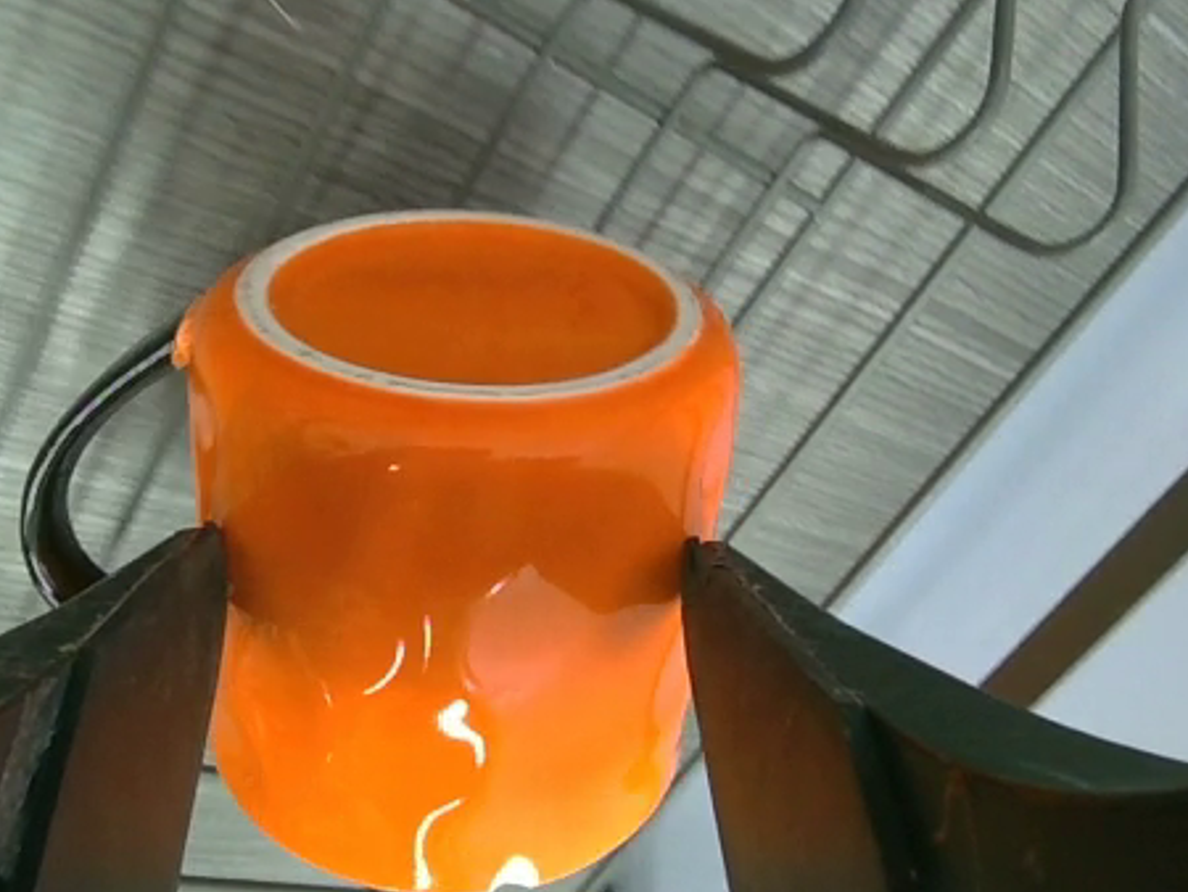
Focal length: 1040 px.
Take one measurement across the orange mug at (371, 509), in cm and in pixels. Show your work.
Real span ≈ 10.6 cm
Endpoints: (310, 860), (424, 213)
Span in the image = √((424 - 310)² + (860 - 213)²) = 657 px
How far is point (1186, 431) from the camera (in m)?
0.307
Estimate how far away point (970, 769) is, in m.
0.066
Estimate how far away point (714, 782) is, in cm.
13.1
